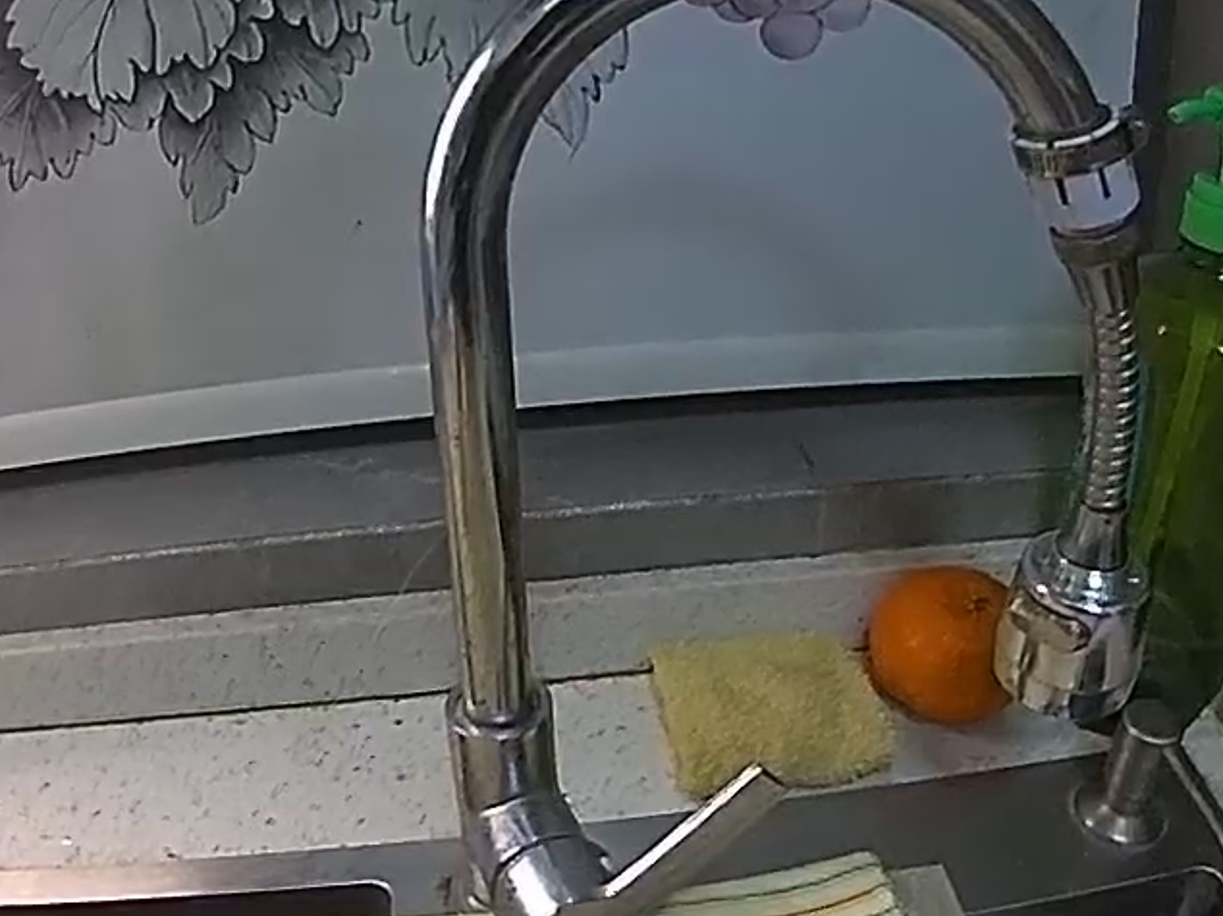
From the camera's viewpoint, on which side of the curved chrome faucet near [479, 444] is the sponge near [768, 714] located: right or left?
[1] right
[2] left
-> 1
If columns are counted from the image's right edge, is the sponge near [768, 714]'s column number minus the curved chrome faucet near [479, 444]'s negative or positive?
[1] negative
[2] positive
-> 1
Would the orange near [934, 641] need a longer hook than the curved chrome faucet near [479, 444] to pull it in to the camera?
[1] no
[2] yes
-> 2
Scanning this photo from bottom to top, which do you reach first, the curved chrome faucet near [479, 444] or the orange near [934, 641]?
[1] the orange
[2] the curved chrome faucet
-> 1
